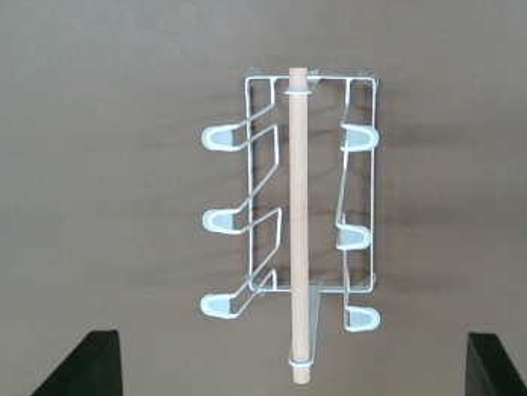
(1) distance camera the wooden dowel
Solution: approx. 16.9 inches
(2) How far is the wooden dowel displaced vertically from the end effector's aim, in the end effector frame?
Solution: up: 3.6 inches
